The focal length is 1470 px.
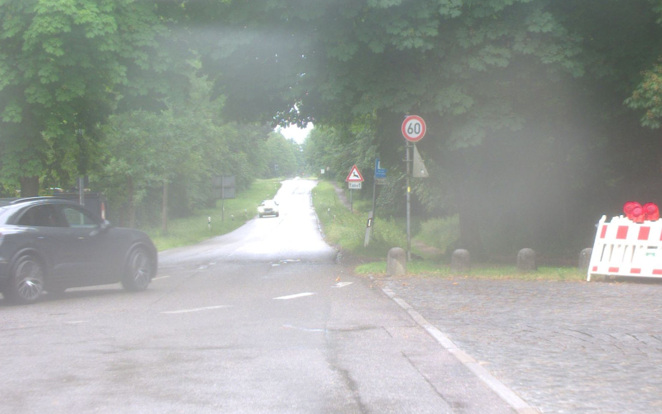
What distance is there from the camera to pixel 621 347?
49.1 feet

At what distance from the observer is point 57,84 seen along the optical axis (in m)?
36.2

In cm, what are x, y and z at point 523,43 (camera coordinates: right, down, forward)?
(450, -380, 3458)

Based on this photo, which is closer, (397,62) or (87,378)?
(87,378)

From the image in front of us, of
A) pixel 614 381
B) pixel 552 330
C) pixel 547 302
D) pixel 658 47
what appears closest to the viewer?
pixel 614 381

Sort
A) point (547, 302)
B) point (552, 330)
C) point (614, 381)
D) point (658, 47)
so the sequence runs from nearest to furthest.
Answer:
point (614, 381) < point (552, 330) < point (547, 302) < point (658, 47)

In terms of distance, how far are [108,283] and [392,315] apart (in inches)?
263

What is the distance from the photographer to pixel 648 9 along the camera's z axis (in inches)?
1493

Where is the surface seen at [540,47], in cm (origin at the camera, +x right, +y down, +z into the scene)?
(480, -365, 3392)

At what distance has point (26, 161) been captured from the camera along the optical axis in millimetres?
36090

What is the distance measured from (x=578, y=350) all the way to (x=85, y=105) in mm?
24558

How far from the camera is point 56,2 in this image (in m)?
33.4

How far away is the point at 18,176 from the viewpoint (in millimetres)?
35872

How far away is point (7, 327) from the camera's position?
17.7 meters

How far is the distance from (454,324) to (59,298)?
7916 mm

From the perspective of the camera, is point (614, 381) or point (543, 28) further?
point (543, 28)

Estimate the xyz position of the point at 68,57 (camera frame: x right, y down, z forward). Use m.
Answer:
(-6.58, -3.73, 36.88)

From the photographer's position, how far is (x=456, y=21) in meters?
36.7

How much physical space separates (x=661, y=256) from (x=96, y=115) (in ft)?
72.6

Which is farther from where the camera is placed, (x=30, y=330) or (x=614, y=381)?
(x=30, y=330)

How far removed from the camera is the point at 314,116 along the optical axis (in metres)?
41.0

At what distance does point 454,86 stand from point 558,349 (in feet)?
69.6

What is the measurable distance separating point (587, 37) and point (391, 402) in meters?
25.2
